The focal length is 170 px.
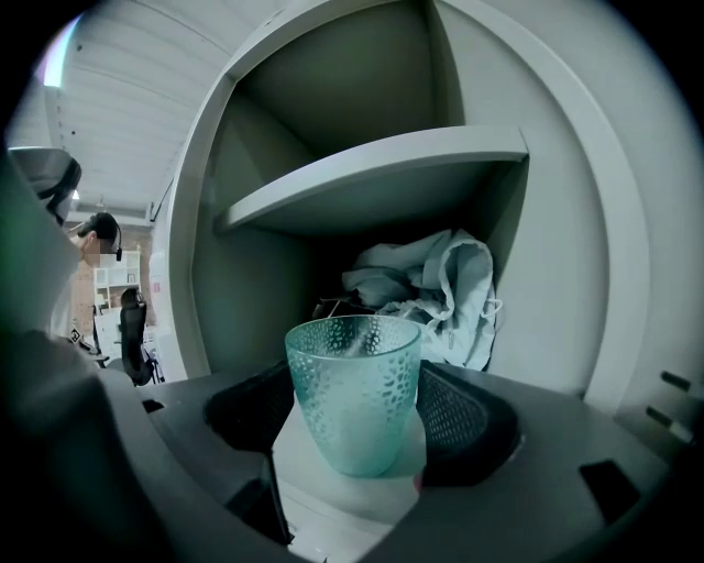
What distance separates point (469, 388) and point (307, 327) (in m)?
0.09

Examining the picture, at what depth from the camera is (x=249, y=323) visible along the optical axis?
7.89 inches

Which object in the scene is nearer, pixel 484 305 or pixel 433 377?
pixel 433 377

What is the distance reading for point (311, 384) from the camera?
0.07 meters

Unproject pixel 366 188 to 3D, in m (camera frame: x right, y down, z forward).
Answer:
(0.013, -0.083, 0.138)

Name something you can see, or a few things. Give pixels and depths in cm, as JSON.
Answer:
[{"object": "crumpled pale cloth", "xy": [435, 289], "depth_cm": 19.7}, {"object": "cup", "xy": [355, 387], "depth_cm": 5.9}, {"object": "shelf", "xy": [374, 175], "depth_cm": 9.7}]

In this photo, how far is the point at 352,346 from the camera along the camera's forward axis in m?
0.11

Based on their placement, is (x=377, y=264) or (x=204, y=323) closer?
(x=204, y=323)

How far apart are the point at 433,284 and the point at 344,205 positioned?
13.9 cm

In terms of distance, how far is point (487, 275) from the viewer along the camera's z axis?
12.2cm

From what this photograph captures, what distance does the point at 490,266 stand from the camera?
11.9cm

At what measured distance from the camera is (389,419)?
0.216ft

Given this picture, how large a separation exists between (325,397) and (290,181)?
0.14 m

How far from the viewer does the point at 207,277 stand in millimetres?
153

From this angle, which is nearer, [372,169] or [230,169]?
[372,169]

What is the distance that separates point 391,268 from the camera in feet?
0.83

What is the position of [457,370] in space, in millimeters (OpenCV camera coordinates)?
(47, 41, 63)

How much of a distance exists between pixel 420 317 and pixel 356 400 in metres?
0.15
